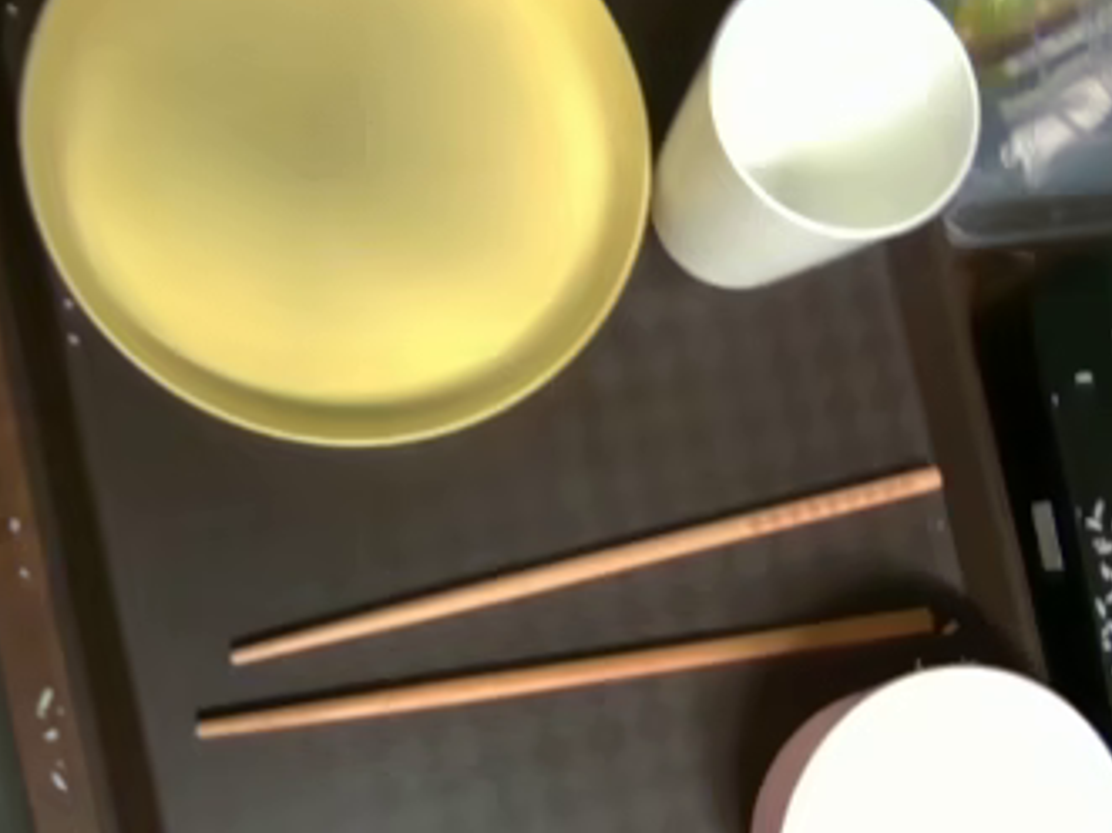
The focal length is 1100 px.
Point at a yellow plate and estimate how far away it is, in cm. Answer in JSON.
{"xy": [337, 115], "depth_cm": 33.9}
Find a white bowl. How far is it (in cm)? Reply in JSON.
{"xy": [942, 821], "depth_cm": 36.2}
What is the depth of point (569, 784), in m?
0.343
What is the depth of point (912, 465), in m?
0.373
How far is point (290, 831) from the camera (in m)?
0.325
